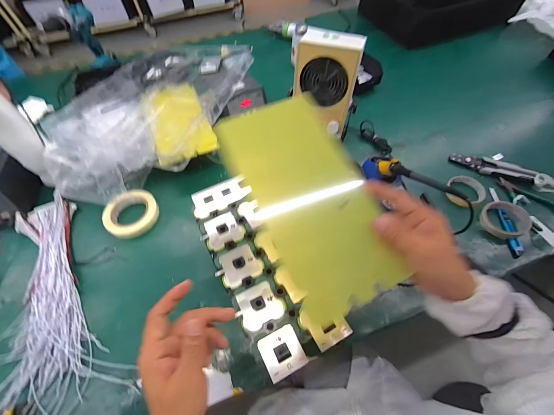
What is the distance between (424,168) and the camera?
68.3cm

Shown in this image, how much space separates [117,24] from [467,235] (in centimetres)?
283.8

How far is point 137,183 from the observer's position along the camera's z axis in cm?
60.7

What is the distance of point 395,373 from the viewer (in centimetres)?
53.9

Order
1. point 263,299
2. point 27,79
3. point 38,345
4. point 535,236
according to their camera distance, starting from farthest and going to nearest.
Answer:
point 27,79 > point 535,236 > point 38,345 > point 263,299

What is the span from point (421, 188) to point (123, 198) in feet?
2.30

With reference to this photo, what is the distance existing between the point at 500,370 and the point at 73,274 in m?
0.74

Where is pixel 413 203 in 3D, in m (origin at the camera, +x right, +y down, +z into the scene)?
(0.156, -0.005, 0.295)

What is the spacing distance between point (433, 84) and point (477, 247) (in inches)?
33.01

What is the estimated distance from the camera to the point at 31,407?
0.41m

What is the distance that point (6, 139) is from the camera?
0.54 m

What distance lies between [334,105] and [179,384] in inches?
23.56

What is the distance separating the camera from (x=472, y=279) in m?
0.28

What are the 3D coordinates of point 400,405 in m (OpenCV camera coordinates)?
(0.223, 0.357, 0.462)

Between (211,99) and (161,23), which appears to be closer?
(211,99)

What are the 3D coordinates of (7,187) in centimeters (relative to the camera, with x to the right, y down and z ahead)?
(-58.8, -4.4, 56.0)

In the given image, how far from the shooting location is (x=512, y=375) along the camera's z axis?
0.32 meters

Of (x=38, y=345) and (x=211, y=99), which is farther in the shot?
(x=211, y=99)

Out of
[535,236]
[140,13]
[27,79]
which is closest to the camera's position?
[535,236]

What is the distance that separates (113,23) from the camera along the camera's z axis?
2139mm

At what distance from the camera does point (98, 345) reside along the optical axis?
46.1cm

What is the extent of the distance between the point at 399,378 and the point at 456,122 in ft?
3.14
